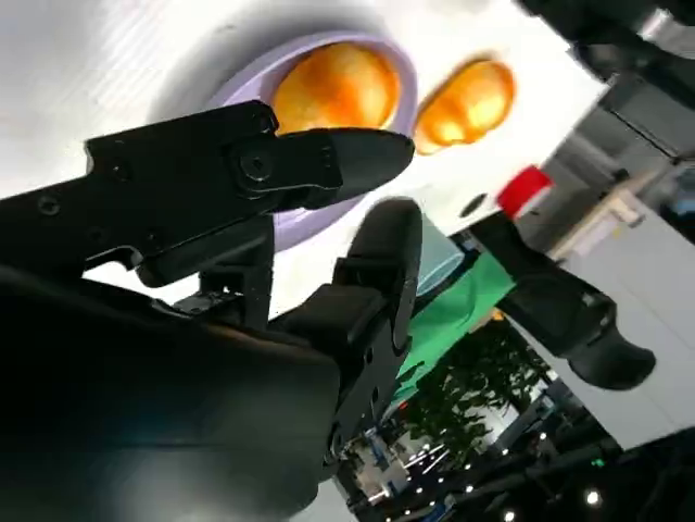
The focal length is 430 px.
Input: Estimate how far from the lens the point at 571,429 is. Report lengths in mm. Roughly is fine. Write numbers in words.
Output: four thousand five hundred forty millimetres
Input: How far does the plate bread at 338,87 lie from the point of view of this shot? Report lengths in mm. Roughly is fine. Write numbers in words.
Output: two hundred fifty-four millimetres
Input: So how far is the table bread at 468,103 from the point at 160,92? Report lengths in mm. Roughly is fine. Write numbers in words.
Output: two hundred fifty-four millimetres
Input: For this image, determine the depth of the table bread at 468,103. Report lengths in mm. Roughly is fine. Write numbers in words.
Output: three hundred sixty-three millimetres
Input: How far is the point at 597,483 away from the plate bread at 338,87? Report lengths in mm. Roughly is fine. Write numbers in words.
Output: four thousand nine hundred seventy-six millimetres
Input: Work out how far the point at 595,246 is from the camera's viewpoint. Report lengths in mm. Roughly is fine. Write numbers in words.
Output: one thousand seven hundred eighty-one millimetres
